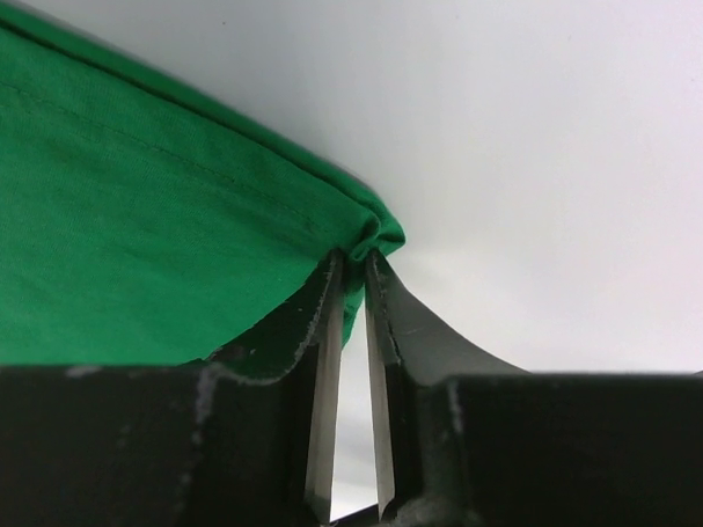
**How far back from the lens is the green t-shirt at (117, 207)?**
About 148 mm

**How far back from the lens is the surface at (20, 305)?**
About 173 mm

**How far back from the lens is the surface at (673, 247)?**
About 162 mm

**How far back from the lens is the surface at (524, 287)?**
About 173 mm

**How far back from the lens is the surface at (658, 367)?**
About 203 mm

